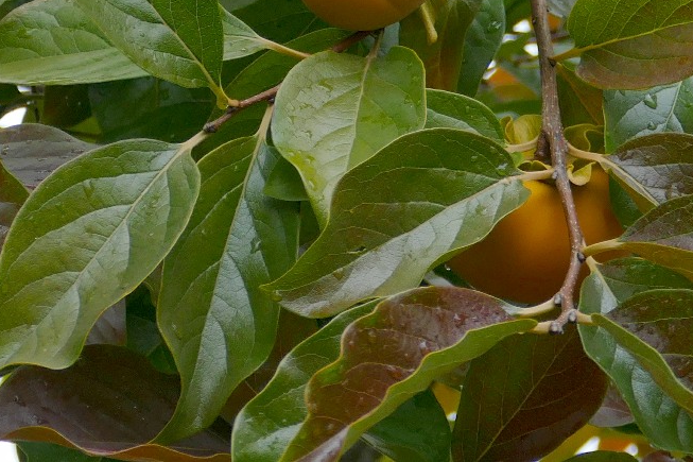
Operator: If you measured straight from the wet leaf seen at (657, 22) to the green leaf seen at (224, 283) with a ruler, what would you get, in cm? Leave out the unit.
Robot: 20.4
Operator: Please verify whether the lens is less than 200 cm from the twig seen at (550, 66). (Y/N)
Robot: Y
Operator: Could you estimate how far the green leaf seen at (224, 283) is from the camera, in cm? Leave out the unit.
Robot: 66.1
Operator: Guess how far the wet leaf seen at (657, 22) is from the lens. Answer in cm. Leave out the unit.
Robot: 70.4
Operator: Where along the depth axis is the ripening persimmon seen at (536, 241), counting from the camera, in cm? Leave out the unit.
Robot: 68.4
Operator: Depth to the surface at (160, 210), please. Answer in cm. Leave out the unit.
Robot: 65.4
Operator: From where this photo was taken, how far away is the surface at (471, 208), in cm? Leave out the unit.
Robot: 64.2
